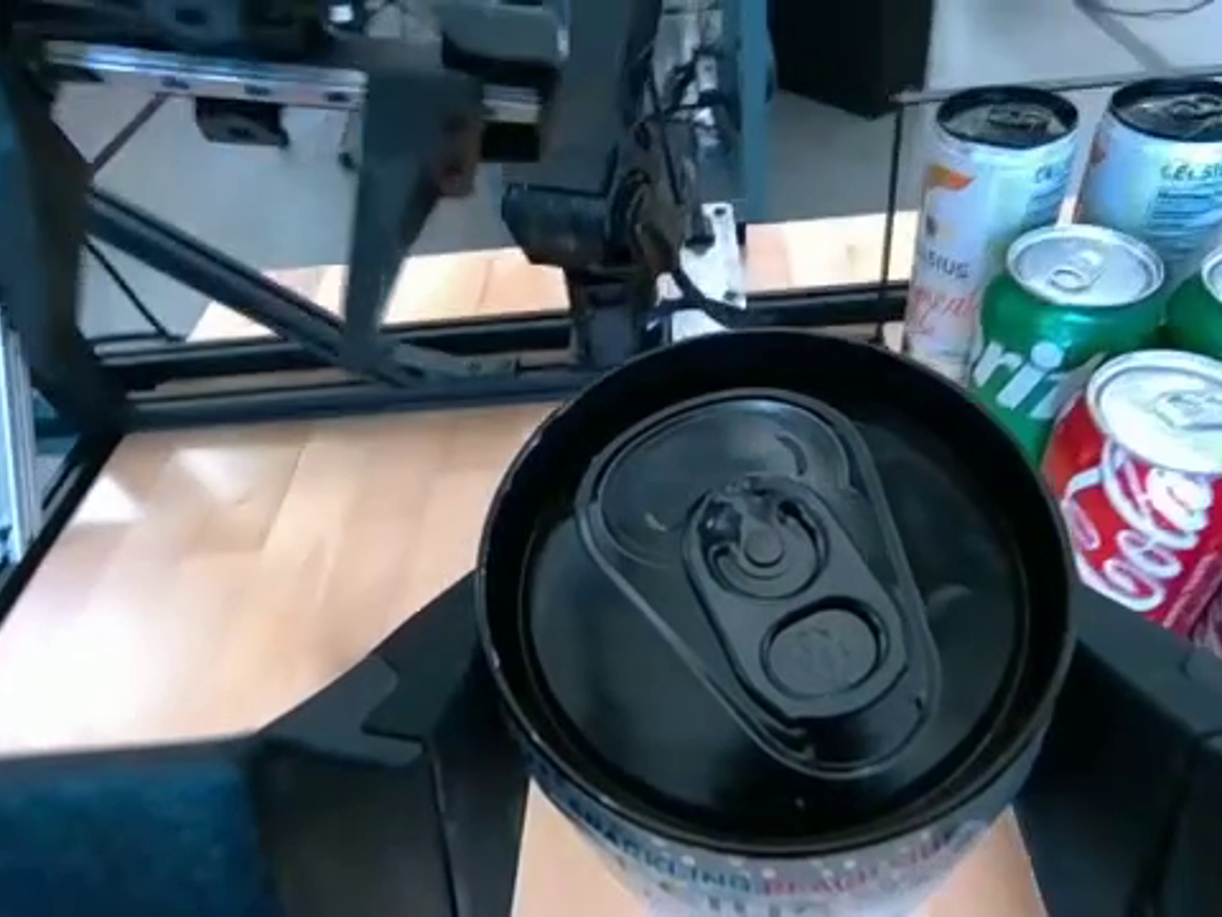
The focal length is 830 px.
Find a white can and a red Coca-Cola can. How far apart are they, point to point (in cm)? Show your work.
White can: at (1177, 138), depth ≈ 31.4 cm
Red Coca-Cola can: at (1164, 444), depth ≈ 25.3 cm
Difference in the image plane ≈ 12.6 cm
Depth difference = 31.4 - 25.3 = 6.1 cm
Total distance = √(difference in the image plane² + depth difference²) = √(12.6² + 6.1²) = 14.0 cm
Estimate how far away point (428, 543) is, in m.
0.471
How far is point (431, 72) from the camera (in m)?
0.219
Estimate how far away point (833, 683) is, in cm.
7.5
